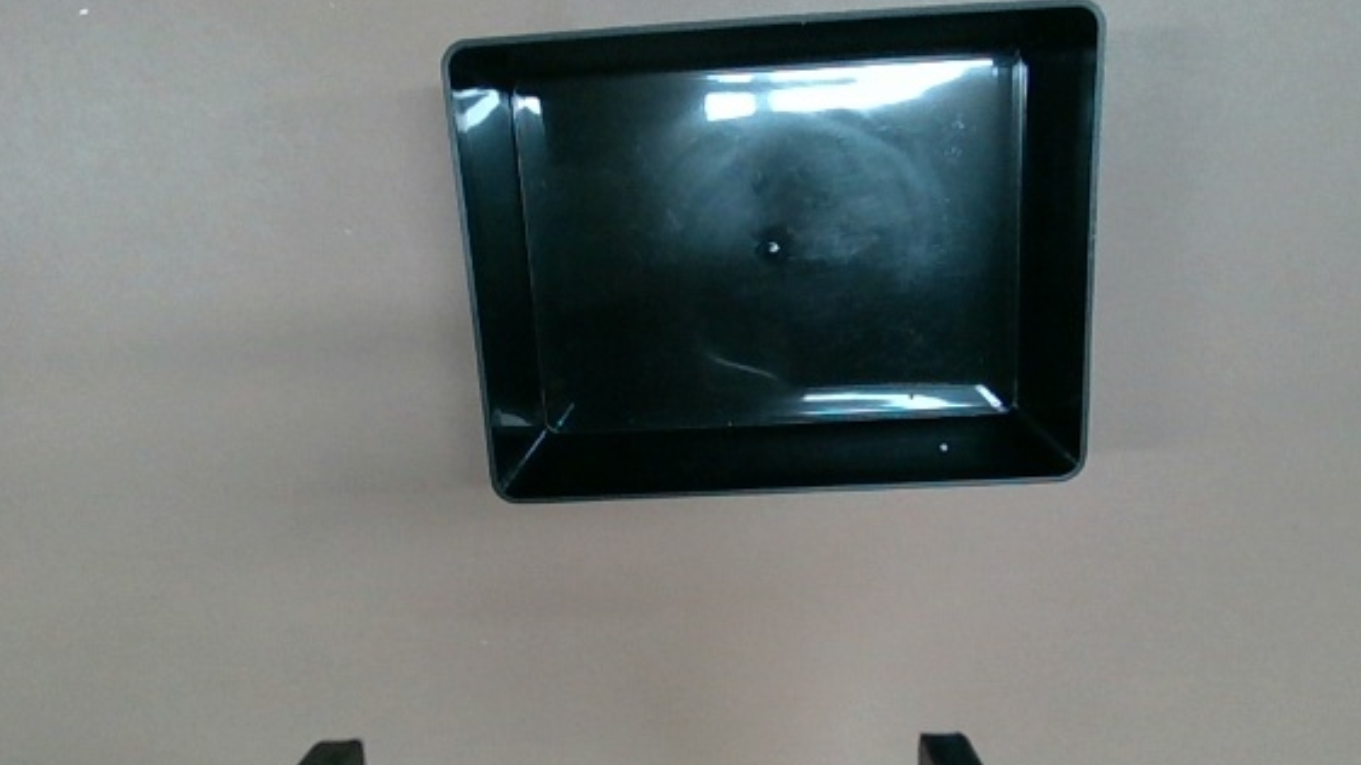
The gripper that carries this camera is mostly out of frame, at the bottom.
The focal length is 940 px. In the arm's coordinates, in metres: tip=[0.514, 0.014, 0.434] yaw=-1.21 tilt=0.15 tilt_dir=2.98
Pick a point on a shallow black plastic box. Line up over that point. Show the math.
Shallow black plastic box: pixel (783, 252)
Where the gripper would land: (734, 336)
Error right in the picture ≈ 0.030 m
Error up in the picture ≈ 0.052 m
Picture right, in the arm's axes = (cos(yaw), sin(yaw)) = (cos(-1.21), sin(-1.21)) = (0.353, -0.936)
Picture up, in the arm's axes = (-sin(yaw), cos(yaw)) = (0.936, 0.353)
Move = error right * picture right + error up * picture up = 0.030 * (0.353, -0.936) + 0.052 * (0.936, 0.353) = (0.059, -0.010) m
Goal = tip + move = (0.514, 0.014) + (0.059, -0.010) = (0.573, 0.004) m
Length of the move = sqrt(0.059^2 + (-0.010)^2) = 0.060 m
Already lined up (within 0.02 m)? 0.060 >= 0.02, so no
